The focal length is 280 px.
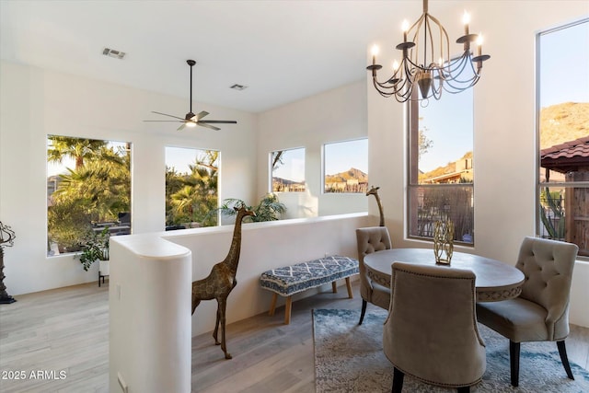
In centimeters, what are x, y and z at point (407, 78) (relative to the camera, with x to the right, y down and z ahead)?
(92, -96, 231)

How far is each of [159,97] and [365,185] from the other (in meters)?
4.38

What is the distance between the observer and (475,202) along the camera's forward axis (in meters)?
3.31

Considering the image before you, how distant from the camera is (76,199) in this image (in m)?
4.84

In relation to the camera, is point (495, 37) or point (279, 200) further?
point (279, 200)

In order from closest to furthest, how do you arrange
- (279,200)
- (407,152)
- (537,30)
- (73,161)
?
1. (537,30)
2. (407,152)
3. (73,161)
4. (279,200)

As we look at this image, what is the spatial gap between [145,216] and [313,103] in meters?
4.08

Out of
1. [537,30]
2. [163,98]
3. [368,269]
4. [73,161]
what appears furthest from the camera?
[163,98]

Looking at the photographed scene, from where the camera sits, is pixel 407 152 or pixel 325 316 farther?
pixel 407 152

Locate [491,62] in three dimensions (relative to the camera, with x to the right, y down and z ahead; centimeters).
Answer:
(220, -150, 316)

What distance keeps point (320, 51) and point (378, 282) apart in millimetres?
3456

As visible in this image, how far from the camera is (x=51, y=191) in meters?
4.58

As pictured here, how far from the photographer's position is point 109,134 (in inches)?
198

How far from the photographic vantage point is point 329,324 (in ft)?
9.53

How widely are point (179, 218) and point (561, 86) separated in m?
6.22

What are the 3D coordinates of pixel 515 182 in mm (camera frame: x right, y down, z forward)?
(2349, -147, 3006)

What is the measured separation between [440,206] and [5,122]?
20.4 feet

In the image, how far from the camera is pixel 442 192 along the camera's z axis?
3664 millimetres

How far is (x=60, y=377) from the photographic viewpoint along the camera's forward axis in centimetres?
220

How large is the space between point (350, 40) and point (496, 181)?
2.57 metres

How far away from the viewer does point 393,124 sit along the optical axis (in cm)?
401

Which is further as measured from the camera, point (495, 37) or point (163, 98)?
point (163, 98)

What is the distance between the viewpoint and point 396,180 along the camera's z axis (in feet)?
13.1
